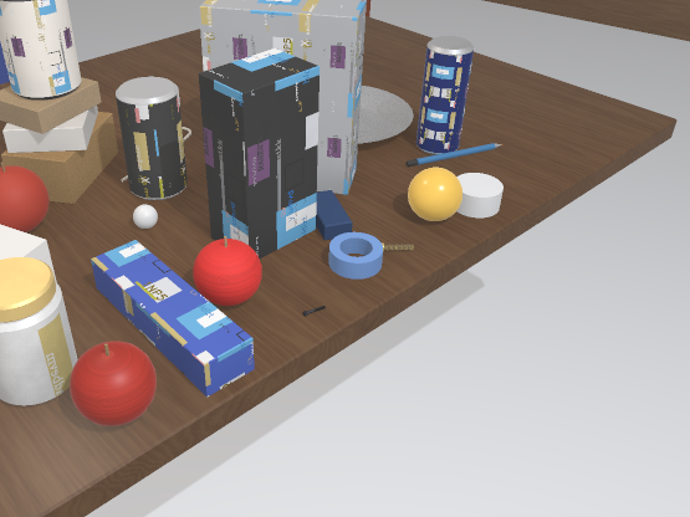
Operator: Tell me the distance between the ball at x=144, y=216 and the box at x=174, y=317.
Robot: 7.3 inches
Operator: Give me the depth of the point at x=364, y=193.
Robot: 32.6 inches
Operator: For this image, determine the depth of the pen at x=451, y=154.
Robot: 35.3 inches
